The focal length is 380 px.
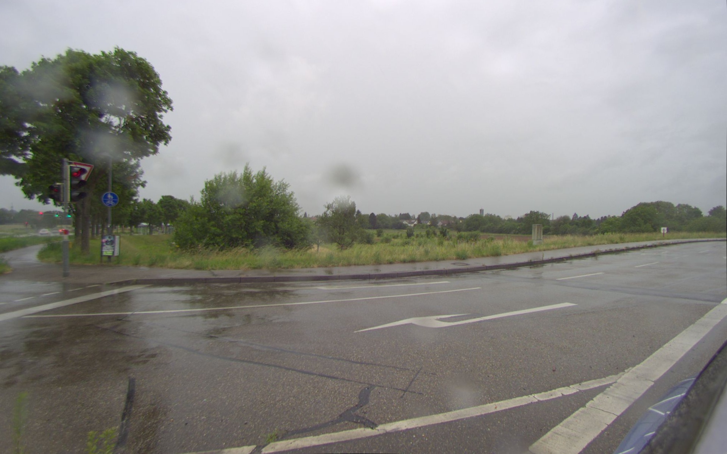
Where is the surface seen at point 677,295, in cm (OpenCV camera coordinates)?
(670, 148, 791)

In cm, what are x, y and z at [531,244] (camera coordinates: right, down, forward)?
(979, 120, 2127)

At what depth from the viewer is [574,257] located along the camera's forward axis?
60.0 ft

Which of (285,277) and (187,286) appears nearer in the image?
(187,286)

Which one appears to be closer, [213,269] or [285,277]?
[285,277]

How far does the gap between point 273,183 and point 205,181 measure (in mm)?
4404

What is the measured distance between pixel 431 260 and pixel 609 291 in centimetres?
729

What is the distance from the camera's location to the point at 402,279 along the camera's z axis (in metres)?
12.0

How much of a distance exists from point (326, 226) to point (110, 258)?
105 feet

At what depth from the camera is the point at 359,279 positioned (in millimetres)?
11397

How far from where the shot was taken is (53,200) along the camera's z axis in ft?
39.6

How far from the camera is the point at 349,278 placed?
1182cm

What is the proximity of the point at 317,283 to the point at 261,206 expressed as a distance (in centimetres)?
1111

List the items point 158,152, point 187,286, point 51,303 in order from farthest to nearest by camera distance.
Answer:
point 158,152 → point 187,286 → point 51,303

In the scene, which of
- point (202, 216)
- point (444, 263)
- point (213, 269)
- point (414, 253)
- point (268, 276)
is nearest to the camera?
point (268, 276)

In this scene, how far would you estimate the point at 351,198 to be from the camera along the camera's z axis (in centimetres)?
4796

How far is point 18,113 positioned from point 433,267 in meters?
18.1

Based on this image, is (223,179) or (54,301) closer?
(54,301)

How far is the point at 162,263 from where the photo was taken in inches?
571

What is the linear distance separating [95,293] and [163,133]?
1249 cm

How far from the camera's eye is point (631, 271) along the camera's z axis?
12744 millimetres

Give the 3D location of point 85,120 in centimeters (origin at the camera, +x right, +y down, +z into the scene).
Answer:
(-1170, -421, 1607)

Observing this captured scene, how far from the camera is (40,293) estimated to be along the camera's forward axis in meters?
9.03
